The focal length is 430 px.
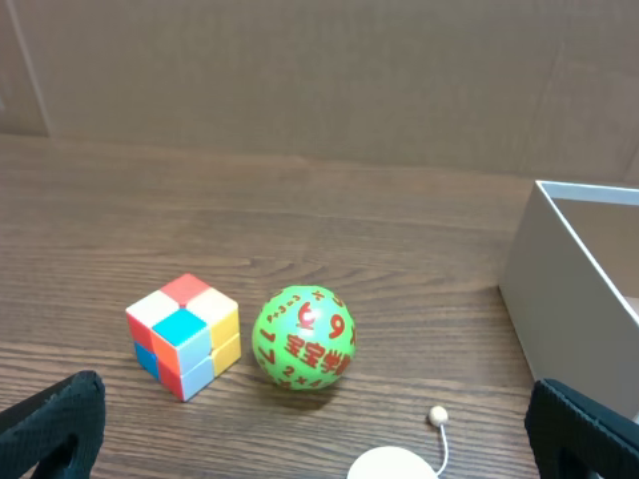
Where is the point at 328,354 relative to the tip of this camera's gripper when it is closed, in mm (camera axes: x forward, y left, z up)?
(153, -6, -32)

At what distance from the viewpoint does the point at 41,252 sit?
39.2cm

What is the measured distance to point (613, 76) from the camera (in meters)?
0.520

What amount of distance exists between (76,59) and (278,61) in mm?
261

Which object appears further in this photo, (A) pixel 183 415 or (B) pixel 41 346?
(B) pixel 41 346

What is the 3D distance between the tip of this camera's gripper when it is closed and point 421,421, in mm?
199

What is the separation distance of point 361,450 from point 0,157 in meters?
0.580

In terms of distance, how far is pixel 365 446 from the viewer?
251 millimetres

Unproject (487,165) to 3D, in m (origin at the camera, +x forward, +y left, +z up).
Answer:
(0.592, -0.231, 0.102)

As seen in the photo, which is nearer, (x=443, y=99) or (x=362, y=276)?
(x=362, y=276)

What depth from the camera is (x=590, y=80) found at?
1.716ft

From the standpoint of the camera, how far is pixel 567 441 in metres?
0.080

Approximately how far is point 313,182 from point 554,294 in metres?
0.318

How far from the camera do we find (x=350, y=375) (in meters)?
0.294

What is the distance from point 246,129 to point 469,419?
45.4 centimetres

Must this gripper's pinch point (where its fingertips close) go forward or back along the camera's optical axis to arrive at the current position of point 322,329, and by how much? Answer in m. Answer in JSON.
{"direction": "forward", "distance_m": 0.153}

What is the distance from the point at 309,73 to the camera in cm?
54.1

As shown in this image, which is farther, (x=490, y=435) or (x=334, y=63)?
(x=334, y=63)

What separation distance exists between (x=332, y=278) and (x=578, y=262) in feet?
0.624

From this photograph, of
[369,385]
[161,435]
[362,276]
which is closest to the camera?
[161,435]

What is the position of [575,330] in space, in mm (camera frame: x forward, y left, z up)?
(258, -154, -55)

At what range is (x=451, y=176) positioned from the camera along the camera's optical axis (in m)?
0.581

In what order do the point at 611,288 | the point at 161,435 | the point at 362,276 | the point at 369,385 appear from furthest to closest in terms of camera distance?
the point at 362,276 → the point at 369,385 → the point at 161,435 → the point at 611,288

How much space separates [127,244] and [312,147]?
0.285 meters

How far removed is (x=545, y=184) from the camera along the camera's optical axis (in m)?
0.329

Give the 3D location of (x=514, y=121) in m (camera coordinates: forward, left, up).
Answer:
(0.557, -0.253, 0.153)

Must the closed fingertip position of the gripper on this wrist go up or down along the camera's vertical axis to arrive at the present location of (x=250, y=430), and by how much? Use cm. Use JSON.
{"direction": "down", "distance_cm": 7.9}
